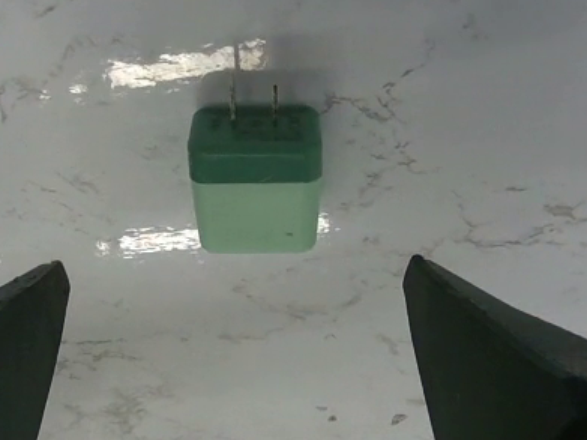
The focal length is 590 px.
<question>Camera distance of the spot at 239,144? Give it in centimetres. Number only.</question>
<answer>17.5</answer>
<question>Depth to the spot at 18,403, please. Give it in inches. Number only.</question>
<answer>4.5</answer>
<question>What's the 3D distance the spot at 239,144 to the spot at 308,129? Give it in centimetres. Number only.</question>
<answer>2.2</answer>
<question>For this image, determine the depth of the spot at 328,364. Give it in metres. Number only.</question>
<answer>0.281</answer>
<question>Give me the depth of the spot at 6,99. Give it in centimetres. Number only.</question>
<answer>18.9</answer>
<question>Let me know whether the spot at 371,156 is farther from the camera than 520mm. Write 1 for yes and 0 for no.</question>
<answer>0</answer>
